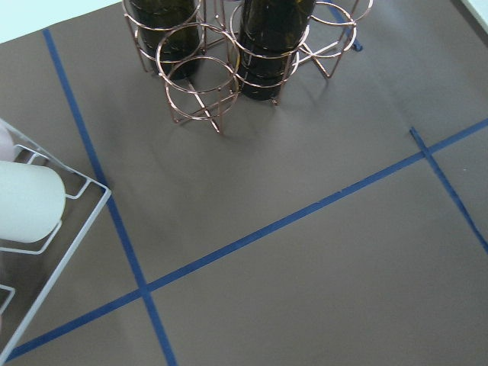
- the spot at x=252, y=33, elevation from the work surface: 120 mm
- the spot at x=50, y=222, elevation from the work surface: 95 mm
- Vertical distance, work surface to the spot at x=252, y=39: 112 mm
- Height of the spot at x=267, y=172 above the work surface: 0 mm
